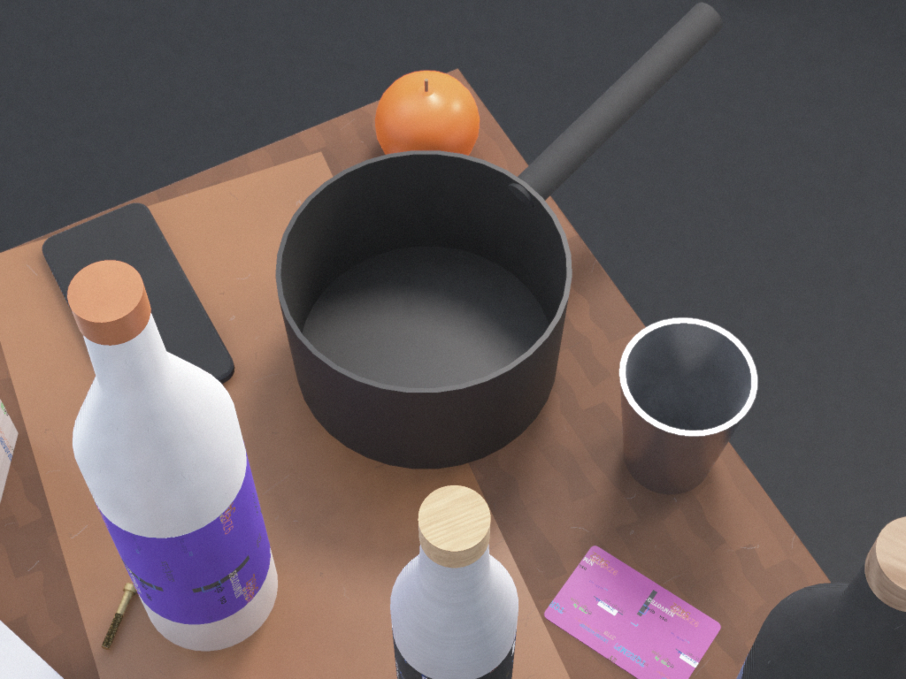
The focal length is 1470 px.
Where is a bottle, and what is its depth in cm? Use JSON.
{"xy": [168, 471], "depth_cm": 65.3}
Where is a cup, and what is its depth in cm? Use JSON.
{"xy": [681, 395], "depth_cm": 87.4}
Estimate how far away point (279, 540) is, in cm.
85.4
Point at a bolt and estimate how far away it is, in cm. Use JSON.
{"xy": [119, 614], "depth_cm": 82.4}
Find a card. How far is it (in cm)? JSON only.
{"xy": [631, 619], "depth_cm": 82.8}
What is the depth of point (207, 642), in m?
0.807
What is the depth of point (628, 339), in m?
0.928
